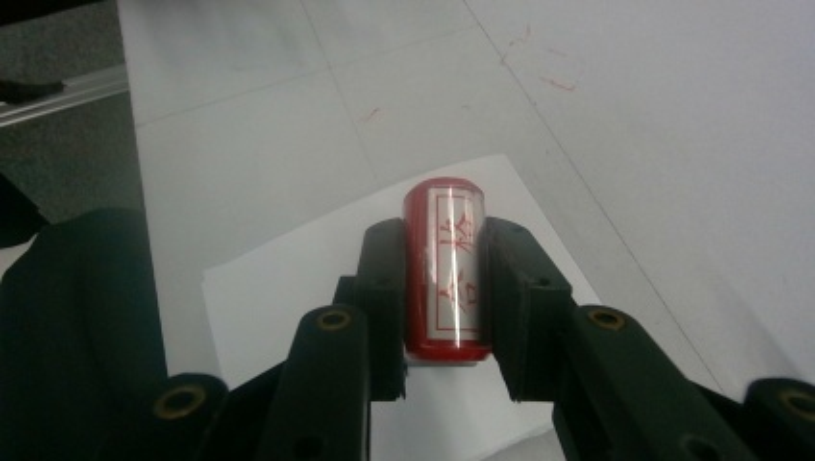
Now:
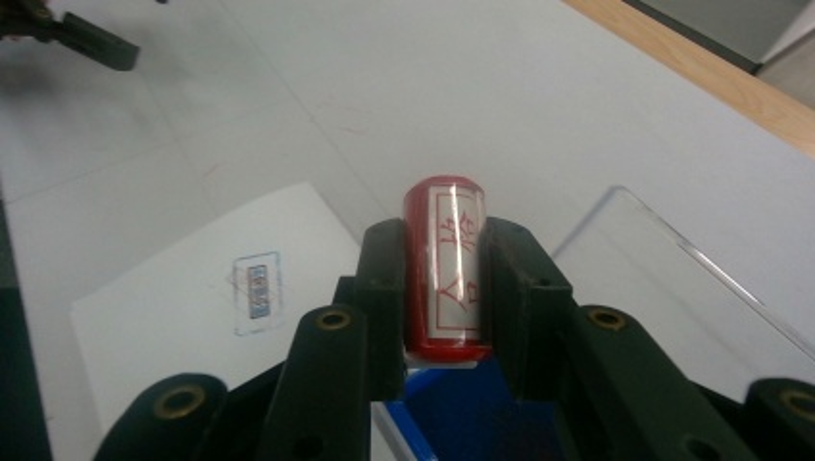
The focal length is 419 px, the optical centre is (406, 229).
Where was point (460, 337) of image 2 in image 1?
moved
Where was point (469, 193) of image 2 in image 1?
moved
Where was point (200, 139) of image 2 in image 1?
[358, 71]
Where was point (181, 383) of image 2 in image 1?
on the gripper
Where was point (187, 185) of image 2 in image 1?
[341, 132]
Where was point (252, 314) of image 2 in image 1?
hidden
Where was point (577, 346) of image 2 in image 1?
on the gripper
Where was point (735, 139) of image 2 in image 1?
out of view
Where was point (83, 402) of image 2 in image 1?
hidden
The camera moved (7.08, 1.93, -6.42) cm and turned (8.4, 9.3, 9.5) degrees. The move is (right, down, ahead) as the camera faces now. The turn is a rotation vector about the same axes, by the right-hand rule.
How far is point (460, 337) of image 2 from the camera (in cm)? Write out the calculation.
In image 1: it moved, so can't triangulate
Depth ≈ 8.6 cm
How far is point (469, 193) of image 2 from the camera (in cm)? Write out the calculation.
In image 1: it moved, so can't triangulate
Depth ≈ 9.8 cm
